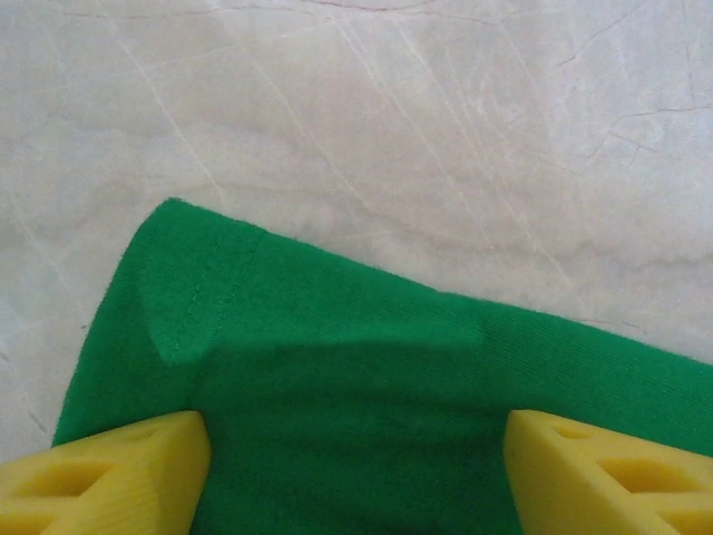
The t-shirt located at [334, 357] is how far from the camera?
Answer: 0.090 m
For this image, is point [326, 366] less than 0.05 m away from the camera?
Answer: No
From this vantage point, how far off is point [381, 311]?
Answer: 0.092 m
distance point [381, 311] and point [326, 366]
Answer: 0.016 m
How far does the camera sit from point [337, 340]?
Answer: 0.090 m
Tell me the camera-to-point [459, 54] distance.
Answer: 0.103 m
